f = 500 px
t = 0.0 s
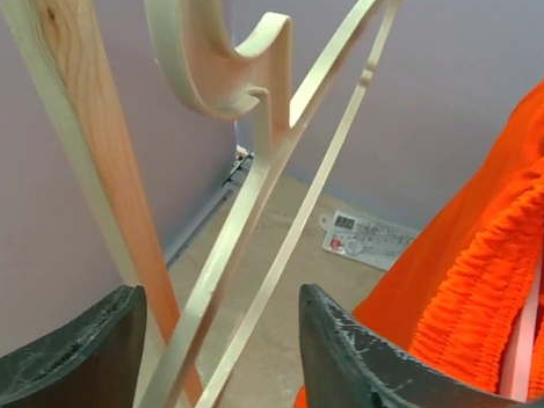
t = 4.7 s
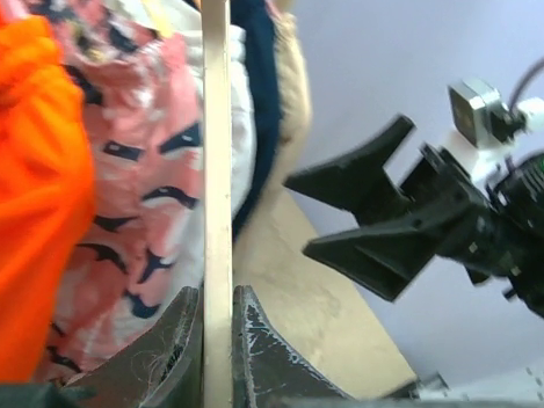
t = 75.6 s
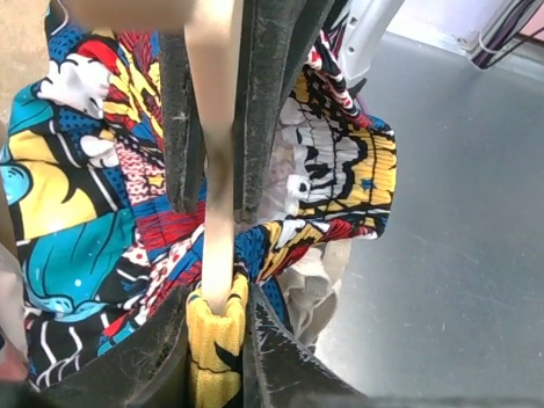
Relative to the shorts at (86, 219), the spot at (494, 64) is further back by 0.627 m.
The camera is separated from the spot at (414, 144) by 0.700 m.
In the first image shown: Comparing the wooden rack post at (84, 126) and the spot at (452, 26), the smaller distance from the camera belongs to the wooden rack post at (84, 126).
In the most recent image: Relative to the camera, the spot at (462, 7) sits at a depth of 0.784 m.
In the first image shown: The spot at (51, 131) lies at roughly 0.449 m from the camera.
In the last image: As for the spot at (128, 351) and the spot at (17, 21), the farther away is the spot at (17, 21).
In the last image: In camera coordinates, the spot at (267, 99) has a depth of 0.095 m.
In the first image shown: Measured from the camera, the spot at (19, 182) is 0.438 m away.
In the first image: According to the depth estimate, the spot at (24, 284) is 0.496 m from the camera.
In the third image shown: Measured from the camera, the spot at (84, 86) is 0.173 m away.
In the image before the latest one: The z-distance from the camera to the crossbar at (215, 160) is 0.126 m.
